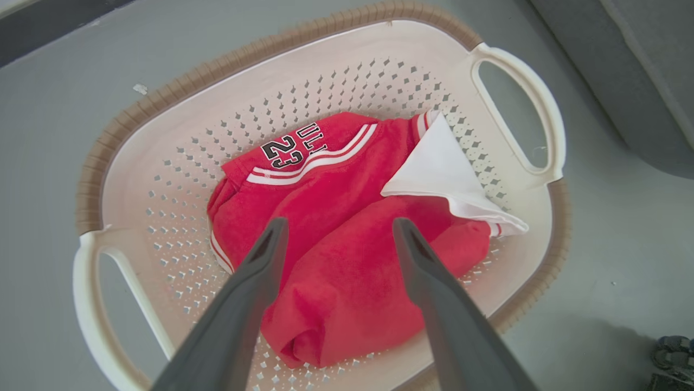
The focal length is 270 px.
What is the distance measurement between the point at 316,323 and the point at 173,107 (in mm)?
169

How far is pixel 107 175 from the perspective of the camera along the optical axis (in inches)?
5.81

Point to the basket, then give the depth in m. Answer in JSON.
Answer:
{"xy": [303, 81], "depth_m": 0.206}

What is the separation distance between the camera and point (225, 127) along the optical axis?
0.663 feet

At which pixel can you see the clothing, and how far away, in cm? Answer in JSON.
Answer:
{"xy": [336, 294], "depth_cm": 18.9}

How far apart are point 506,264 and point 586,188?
29.9 centimetres

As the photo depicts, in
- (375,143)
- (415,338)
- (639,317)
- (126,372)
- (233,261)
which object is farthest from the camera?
(639,317)

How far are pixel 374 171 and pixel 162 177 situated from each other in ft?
0.576

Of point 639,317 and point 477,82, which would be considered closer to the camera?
point 477,82

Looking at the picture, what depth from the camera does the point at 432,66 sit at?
22.1 centimetres

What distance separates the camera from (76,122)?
10.99 inches

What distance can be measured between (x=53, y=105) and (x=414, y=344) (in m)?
0.430

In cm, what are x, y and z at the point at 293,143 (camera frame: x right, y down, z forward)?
(-5.2, -4.4, 26.2)

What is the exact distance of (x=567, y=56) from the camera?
375mm

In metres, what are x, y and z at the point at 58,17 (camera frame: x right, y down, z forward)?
(-0.316, -0.189, 0.271)

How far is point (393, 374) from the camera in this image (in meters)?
0.172

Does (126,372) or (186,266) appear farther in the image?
(186,266)

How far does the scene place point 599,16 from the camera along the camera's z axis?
28.8 cm

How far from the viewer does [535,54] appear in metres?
0.406
